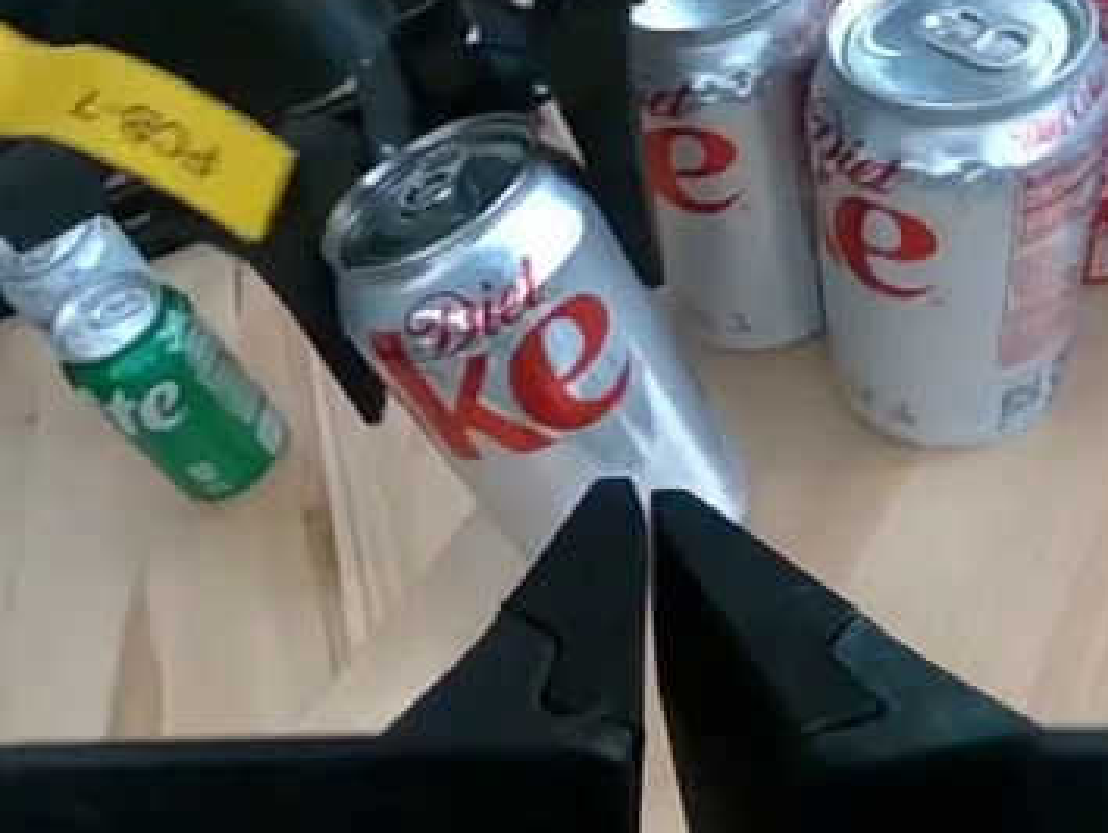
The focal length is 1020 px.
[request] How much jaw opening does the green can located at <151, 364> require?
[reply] Just about 59 mm.
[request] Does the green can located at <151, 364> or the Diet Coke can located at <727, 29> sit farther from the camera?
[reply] That would be the green can.
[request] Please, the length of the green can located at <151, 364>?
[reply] It's 126 mm long.
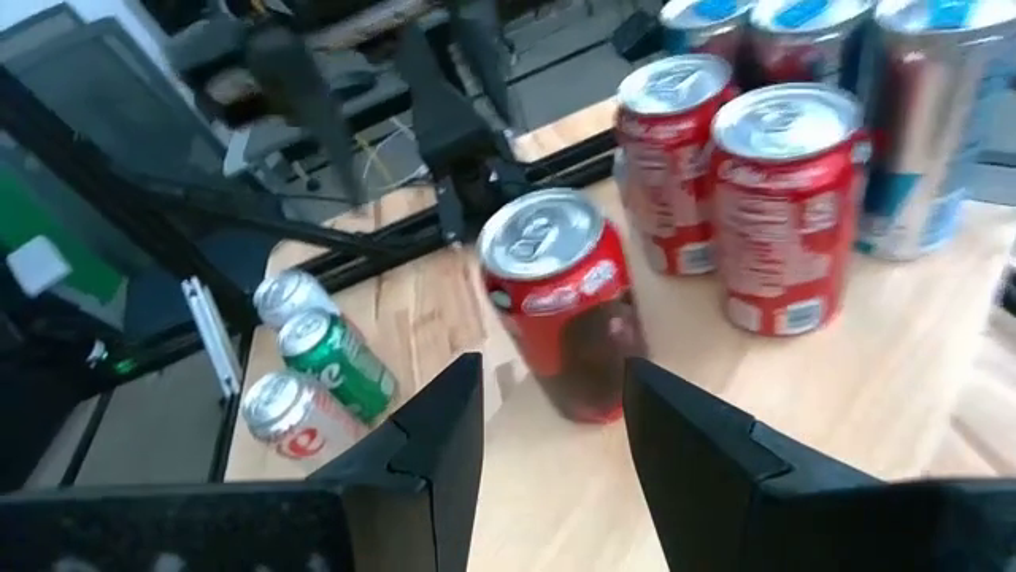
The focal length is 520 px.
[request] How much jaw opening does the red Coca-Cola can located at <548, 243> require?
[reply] Just about 59 mm.
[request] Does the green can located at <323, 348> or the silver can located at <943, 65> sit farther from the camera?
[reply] That would be the green can.
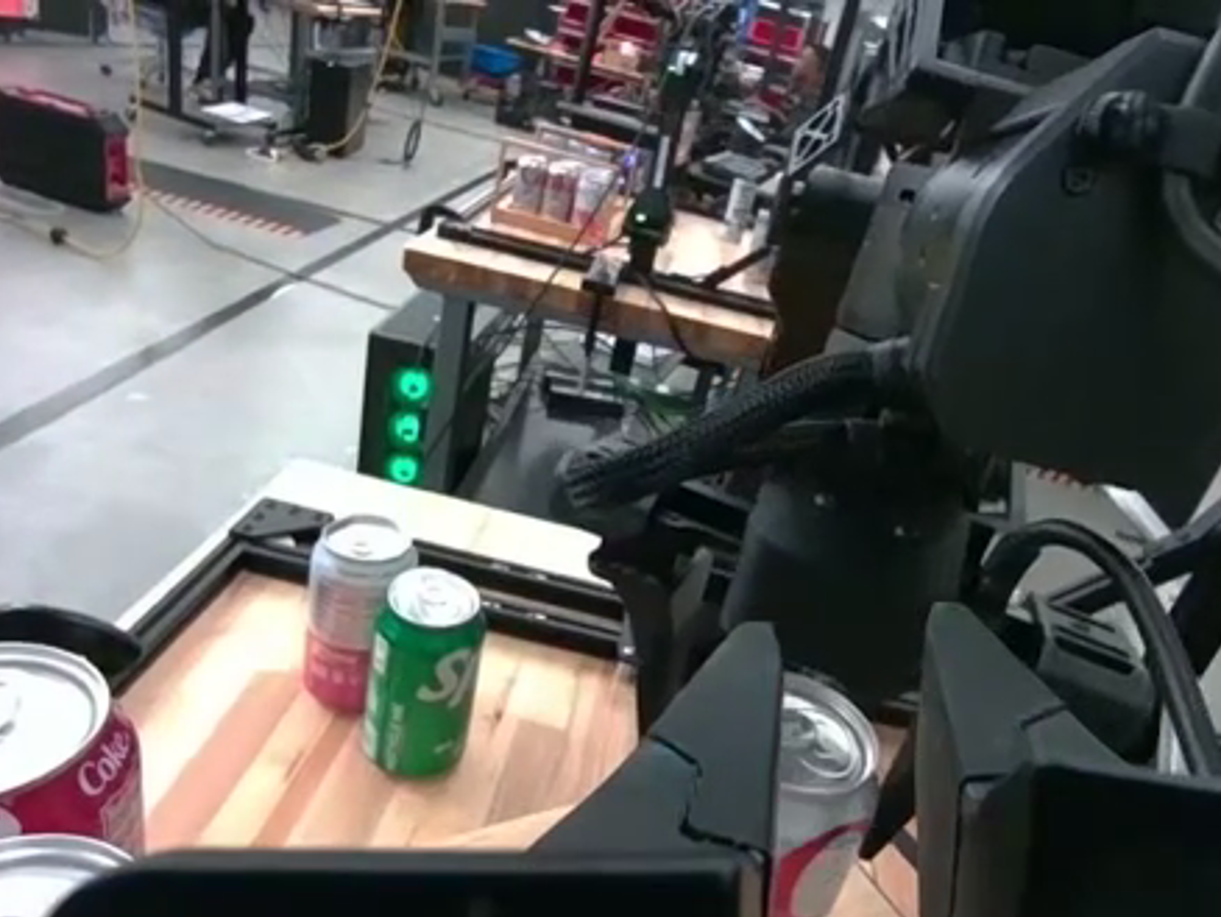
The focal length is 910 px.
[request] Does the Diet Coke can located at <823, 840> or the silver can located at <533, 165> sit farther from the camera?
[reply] That would be the silver can.
